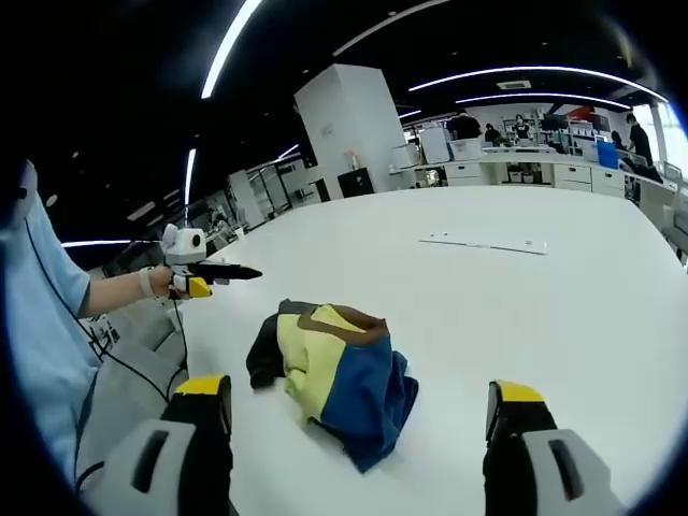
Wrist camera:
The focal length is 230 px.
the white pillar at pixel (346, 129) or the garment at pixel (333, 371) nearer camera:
garment
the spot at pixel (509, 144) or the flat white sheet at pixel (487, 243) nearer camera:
flat white sheet at pixel (487, 243)
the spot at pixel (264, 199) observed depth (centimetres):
550
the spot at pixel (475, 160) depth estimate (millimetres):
1757
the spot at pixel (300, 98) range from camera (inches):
105
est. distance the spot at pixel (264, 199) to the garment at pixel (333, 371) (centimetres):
621
